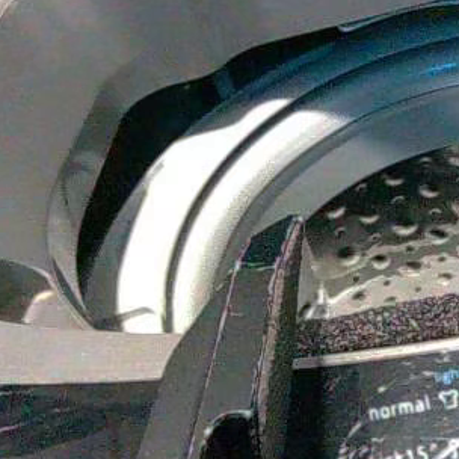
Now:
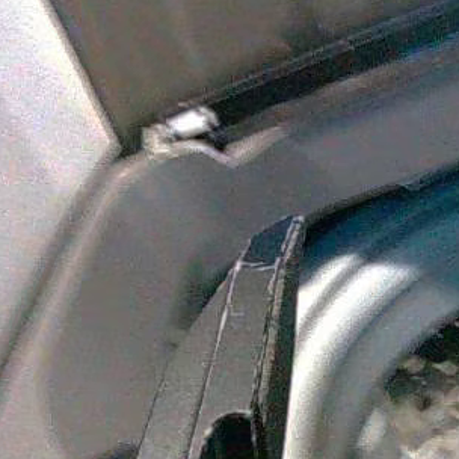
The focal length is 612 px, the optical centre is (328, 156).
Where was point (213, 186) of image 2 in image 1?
[132, 5]
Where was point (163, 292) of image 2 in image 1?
[65, 112]
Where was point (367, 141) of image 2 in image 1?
out of view
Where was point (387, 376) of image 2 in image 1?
[307, 224]
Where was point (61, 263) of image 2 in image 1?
out of view
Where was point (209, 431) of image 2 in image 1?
on the gripper
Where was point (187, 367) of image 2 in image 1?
on the gripper
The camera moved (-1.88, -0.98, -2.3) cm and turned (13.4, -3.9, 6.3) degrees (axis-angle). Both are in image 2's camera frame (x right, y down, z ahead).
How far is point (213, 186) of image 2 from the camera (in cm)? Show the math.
Match in image 1: (132, 5)
Lens distortion: small
With the camera's turn undone = (132, 5) rotated by (-13.4, 3.9, -6.3) degrees = (174, 171)
Parallax in x = 174 − 213 = -39 px
Pixels from centre = 174 − 328 = -154 px
Depth = (focal length × move right − pixels from centre × move ahead) ÷ parallax = (612 × (-1.88) − (-154) × (-2.3)) ÷ (-39) = (-1150.56 − 354.2) ÷ (-39) = -1504.76 ÷ (-39) = 38.6 cm
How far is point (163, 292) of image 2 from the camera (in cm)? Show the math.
Match in image 1: (65, 112)
Lens distortion: small
With the camera's turn undone = (65, 112) rotated by (-13.4, 3.9, -6.3) degrees = (114, 282)
Parallax in x = 114 − 163 = -49 px
Pixels from centre = 114 − 328 = -214 px
Depth = (focal length × move right − pixels from centre × move ahead) ÷ parallax = (612 × (-1.88) − (-214) × (-2.3)) ÷ (-49) = (-1150.56 − 492.2) ÷ (-49) = -1642.76 ÷ (-49) = 33.5 cm
